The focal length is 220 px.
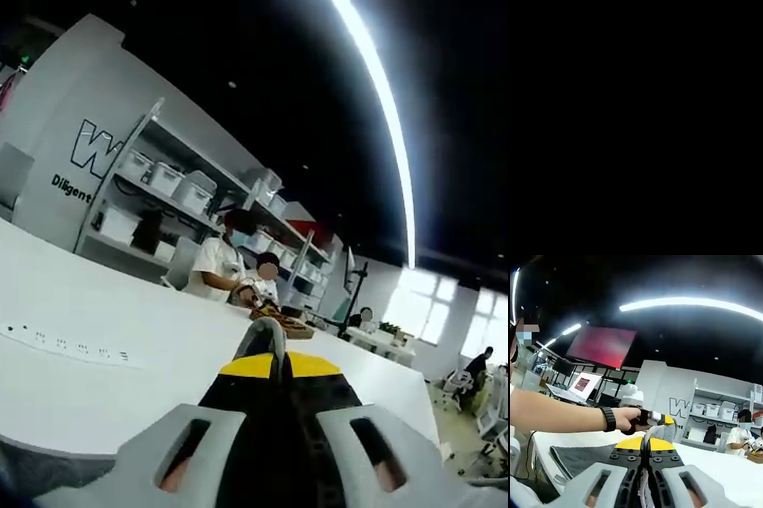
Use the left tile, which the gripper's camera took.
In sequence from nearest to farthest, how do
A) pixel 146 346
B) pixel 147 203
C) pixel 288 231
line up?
1. pixel 146 346
2. pixel 147 203
3. pixel 288 231

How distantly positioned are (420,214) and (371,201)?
919mm

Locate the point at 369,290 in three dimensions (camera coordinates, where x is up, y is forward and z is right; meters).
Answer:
(-0.932, 5.093, 2.882)

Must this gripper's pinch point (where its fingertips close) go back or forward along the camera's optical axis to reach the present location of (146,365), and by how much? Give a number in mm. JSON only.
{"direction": "forward", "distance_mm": 216}

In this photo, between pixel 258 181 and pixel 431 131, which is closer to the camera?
pixel 431 131

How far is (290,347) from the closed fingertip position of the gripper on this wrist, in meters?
0.871

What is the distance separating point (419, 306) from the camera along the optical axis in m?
4.308

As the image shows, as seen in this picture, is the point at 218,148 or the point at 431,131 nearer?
the point at 431,131

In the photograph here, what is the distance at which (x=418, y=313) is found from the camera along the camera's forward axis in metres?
4.270

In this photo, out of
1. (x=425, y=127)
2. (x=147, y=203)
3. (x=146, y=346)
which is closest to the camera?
(x=146, y=346)

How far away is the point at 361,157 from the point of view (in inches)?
96.61

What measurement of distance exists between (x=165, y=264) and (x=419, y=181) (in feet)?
10.689

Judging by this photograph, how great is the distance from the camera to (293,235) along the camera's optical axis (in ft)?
11.641

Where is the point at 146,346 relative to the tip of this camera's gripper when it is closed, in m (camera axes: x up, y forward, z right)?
(-0.142, 0.283, -0.241)

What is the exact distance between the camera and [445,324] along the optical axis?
382.4cm

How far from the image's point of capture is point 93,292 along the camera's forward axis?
19.51 inches

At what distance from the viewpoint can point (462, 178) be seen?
1.754 meters

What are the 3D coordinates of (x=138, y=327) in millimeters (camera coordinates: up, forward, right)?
(-176, 475, -283)

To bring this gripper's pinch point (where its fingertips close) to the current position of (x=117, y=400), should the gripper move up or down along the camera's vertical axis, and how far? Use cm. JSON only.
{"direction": "down", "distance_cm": 14.6}

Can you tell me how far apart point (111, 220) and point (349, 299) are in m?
2.303

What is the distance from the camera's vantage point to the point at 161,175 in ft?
5.869

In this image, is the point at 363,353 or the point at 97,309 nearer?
the point at 97,309

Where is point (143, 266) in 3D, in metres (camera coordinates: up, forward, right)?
(-0.157, 2.482, -1.343)

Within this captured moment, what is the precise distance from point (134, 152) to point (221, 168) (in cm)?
93.1

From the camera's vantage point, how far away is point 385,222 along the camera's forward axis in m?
3.690

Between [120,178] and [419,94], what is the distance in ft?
10.145

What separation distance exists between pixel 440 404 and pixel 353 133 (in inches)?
182.29
